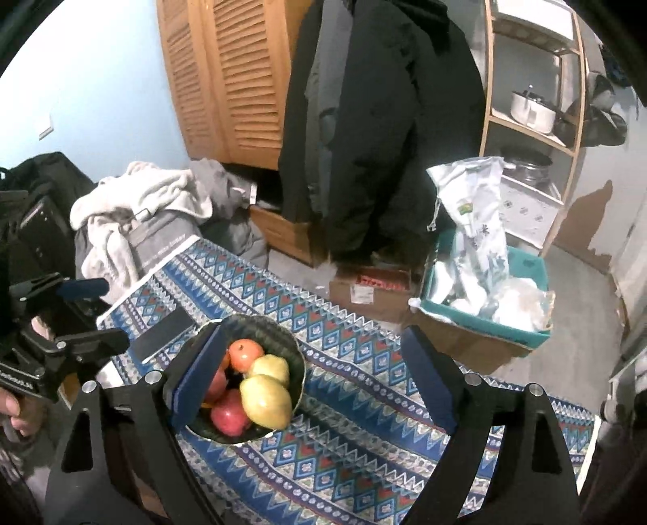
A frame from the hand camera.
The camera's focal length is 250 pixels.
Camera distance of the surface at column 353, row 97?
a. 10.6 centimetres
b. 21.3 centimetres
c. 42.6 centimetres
c. 42.6 centimetres
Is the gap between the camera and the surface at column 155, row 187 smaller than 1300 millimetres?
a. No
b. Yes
b. Yes
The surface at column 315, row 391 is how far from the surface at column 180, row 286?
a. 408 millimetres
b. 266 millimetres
a. 408 millimetres
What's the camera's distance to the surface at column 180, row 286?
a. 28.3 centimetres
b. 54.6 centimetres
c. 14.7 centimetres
b. 54.6 centimetres
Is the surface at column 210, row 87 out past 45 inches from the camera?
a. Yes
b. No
b. No
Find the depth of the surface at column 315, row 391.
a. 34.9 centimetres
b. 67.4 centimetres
a. 34.9 centimetres
